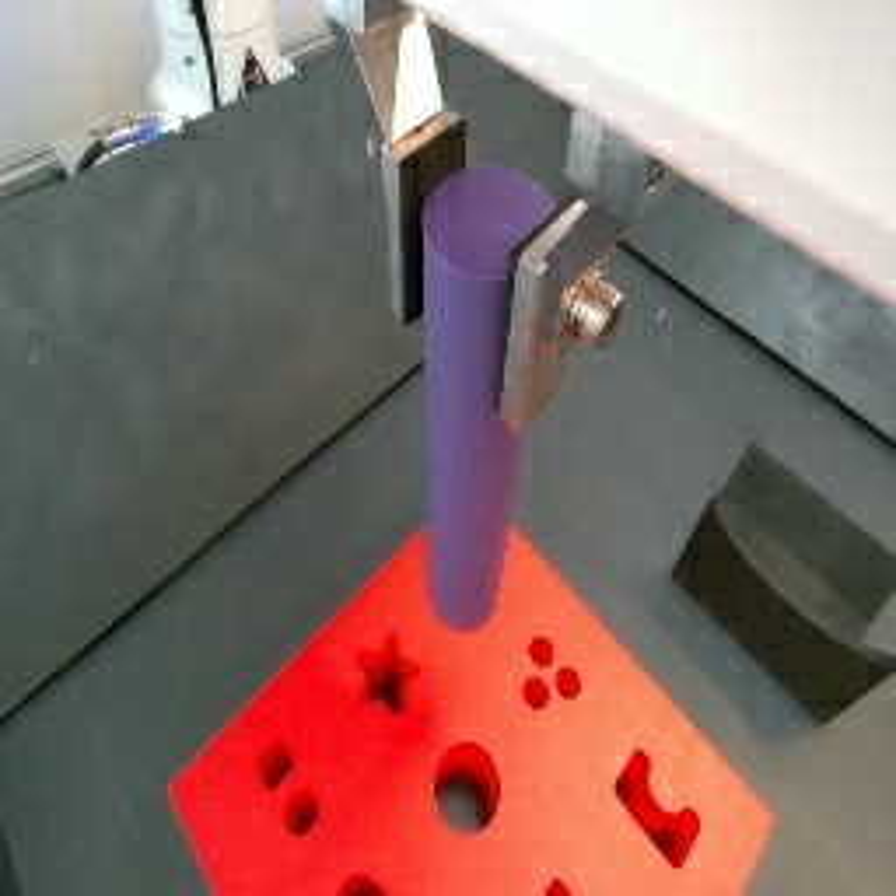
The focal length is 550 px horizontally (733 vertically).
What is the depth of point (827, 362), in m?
0.488
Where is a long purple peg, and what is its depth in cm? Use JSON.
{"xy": [474, 390], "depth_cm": 15.0}
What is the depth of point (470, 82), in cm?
56.9
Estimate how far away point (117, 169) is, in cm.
37.0
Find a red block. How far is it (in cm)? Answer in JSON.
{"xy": [355, 754], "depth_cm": 29.3}
